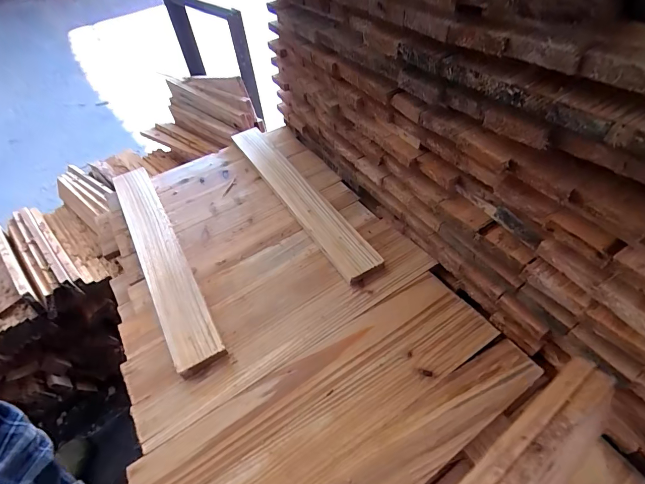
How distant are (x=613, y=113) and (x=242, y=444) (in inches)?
20.97

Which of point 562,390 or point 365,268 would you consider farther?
point 365,268

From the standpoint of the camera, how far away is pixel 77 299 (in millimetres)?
931

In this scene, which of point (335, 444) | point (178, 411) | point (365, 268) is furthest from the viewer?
point (365, 268)

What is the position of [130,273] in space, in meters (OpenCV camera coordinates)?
(-0.361, 0.059, 0.648)

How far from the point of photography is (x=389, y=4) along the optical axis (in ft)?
1.41

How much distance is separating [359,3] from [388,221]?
0.35 meters

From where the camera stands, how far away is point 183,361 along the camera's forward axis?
50.4 cm

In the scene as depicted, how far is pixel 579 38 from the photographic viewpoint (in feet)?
0.99

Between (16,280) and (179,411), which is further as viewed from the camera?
(16,280)

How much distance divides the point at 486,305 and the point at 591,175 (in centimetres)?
24.6

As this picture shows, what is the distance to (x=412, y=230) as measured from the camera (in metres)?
0.62

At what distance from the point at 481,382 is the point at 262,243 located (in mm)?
429

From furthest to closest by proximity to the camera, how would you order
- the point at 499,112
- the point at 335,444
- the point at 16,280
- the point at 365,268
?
the point at 16,280 > the point at 365,268 > the point at 335,444 > the point at 499,112

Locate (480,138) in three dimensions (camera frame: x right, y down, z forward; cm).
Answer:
(19.7, -12.9, 43.0)

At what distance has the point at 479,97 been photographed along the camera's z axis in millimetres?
401

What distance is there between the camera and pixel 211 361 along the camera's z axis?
0.52 meters

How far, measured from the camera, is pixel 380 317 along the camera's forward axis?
544mm

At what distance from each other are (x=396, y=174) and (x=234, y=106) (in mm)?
662

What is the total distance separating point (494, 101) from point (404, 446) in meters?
0.42

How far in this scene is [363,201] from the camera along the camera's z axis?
0.71 m

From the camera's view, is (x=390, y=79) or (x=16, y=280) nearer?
(x=390, y=79)

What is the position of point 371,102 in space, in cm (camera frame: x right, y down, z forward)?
(8.0, -23.0, 57.0)
